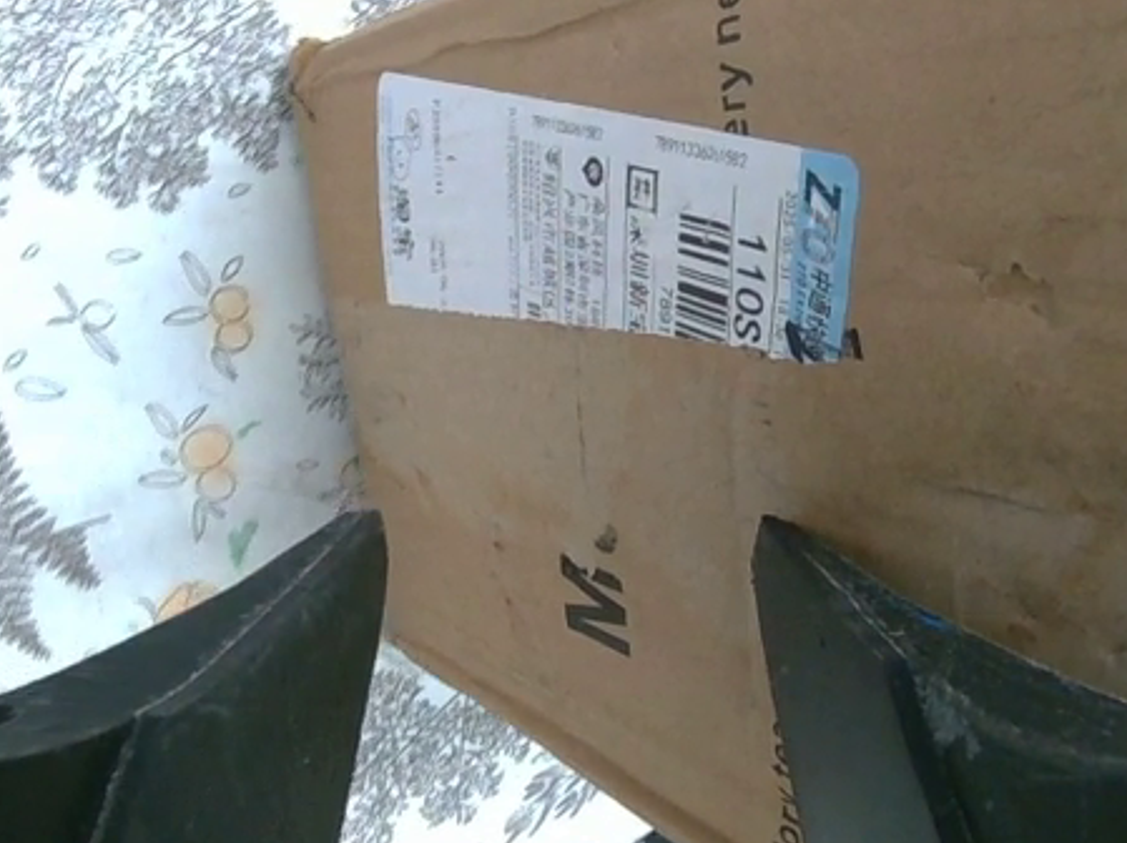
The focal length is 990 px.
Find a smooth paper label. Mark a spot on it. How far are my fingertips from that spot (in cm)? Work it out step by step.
Where the fingertips would meet: pixel (571, 542), depth ≈ 14.9 cm
Smooth paper label: pixel (540, 212), depth ≈ 17.8 cm
Ahead = object depth - fingertip depth = 17.8 - 14.9 = 2.9 cm
Right of the fingertips ≈ -0.6 cm
Down from the fingertips ≈ -5.6 cm
Total distance = sqrt(ahead^2 + right^2 + down^2) = sqrt(2.9^2 + (-0.6)^2 + (-5.6)^2) = 6.3 cm
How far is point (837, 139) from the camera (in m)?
0.12
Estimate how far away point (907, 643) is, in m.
0.10
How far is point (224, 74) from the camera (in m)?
0.24
